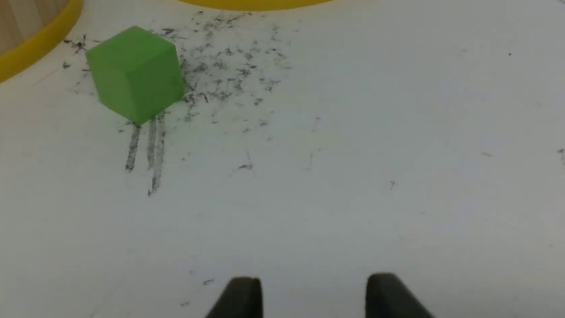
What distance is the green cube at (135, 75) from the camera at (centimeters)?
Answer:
31.4 cm, roughly.
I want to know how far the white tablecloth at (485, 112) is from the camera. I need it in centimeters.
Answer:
Estimated at 32.8 cm.
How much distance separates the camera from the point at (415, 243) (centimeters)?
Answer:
Estimated at 26.4 cm.
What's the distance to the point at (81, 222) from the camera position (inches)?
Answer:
I'd say 11.1 in.
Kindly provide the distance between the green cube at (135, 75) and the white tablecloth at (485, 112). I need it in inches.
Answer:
Somewhere around 7.3 in.
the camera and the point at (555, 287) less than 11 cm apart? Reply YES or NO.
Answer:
NO.
